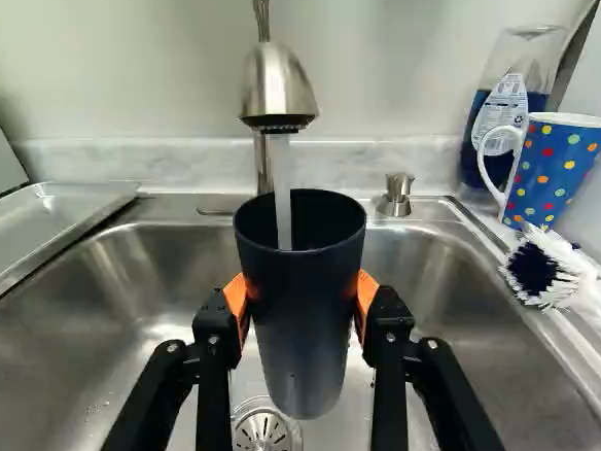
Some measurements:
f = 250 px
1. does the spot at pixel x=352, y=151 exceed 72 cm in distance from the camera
No
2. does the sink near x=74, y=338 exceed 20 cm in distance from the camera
Yes
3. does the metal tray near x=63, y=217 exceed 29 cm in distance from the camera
Yes
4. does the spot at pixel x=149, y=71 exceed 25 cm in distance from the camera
Yes
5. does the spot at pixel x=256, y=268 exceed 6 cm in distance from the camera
Yes
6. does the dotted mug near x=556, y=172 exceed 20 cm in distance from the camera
Yes
